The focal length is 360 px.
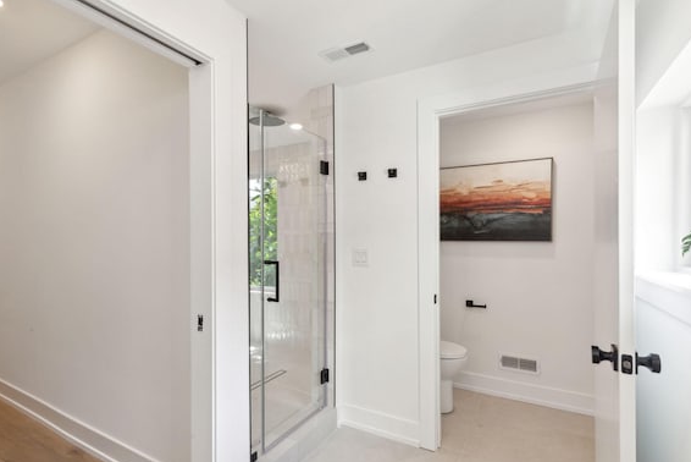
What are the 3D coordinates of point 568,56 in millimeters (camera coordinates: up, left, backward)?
(888, -1135, -1917)

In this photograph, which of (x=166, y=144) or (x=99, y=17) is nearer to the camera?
(x=99, y=17)

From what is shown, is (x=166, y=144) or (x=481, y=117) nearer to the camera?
(x=166, y=144)

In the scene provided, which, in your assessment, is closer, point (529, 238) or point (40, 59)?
point (40, 59)

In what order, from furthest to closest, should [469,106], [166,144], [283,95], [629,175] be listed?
1. [283,95]
2. [469,106]
3. [166,144]
4. [629,175]

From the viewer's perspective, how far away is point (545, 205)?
2.88m

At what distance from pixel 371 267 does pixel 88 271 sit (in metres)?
1.74

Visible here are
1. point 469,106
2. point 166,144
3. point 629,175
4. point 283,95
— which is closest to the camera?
point 629,175

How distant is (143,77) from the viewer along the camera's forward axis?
6.03 ft

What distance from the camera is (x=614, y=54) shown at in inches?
49.0

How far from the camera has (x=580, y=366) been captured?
275 centimetres

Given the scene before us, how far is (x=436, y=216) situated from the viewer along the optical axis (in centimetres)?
225

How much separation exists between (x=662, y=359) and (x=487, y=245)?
172 cm

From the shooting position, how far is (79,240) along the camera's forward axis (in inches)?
81.4

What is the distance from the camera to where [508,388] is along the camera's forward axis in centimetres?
296

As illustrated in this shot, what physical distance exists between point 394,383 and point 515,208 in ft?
5.57

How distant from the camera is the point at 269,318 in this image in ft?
6.77

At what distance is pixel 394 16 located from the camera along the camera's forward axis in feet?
5.70

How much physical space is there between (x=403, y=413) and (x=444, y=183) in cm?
192

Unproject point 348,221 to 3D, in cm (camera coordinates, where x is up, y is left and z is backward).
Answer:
(6, -2, -251)

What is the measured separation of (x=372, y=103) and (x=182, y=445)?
227 cm

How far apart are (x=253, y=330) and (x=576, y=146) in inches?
106

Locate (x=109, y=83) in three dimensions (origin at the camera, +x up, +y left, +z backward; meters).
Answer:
(0.83, 1.33, -1.96)
